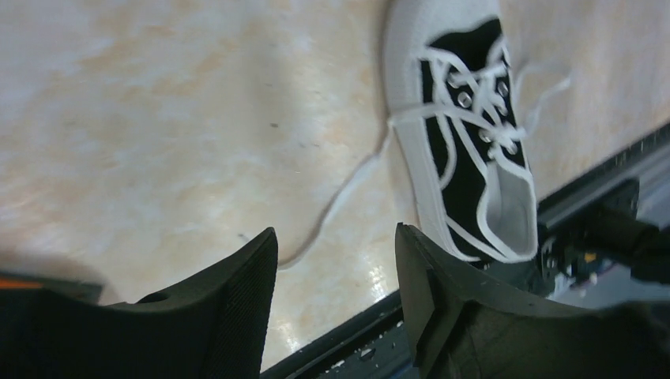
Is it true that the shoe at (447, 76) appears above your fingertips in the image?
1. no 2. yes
2
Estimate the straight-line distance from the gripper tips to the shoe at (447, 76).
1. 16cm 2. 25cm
1
